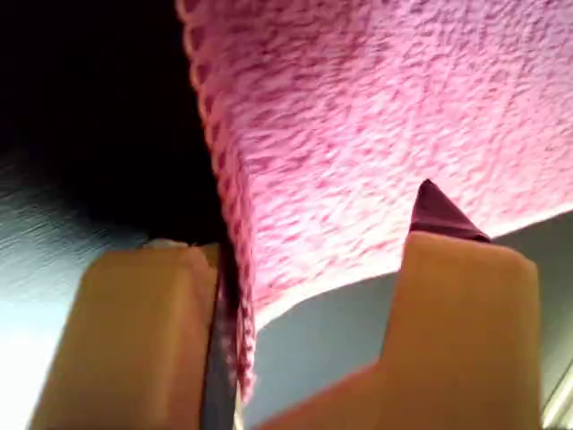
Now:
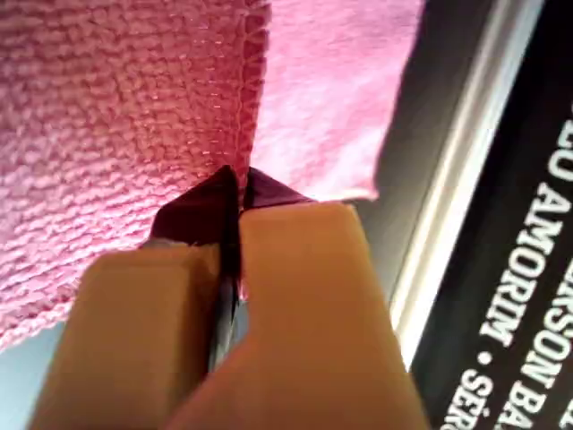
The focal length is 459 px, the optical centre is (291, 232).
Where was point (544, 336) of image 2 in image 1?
out of view
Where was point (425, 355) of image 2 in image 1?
out of view
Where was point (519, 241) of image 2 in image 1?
out of view
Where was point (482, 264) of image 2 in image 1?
out of view
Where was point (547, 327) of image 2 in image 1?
out of view
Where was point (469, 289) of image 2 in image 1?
out of view
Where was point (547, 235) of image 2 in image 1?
out of view
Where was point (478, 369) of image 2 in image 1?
out of view
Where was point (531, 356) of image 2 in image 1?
out of view
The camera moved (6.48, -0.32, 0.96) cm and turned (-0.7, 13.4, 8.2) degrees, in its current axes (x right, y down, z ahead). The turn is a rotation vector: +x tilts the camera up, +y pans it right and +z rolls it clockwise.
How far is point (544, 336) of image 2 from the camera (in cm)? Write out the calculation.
Same point in image 1: out of view, so can't triangulate
Estimated depth ~ 40.3 cm
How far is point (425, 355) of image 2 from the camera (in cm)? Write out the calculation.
Same point in image 1: out of view, so can't triangulate
Estimated depth ~ 47.9 cm
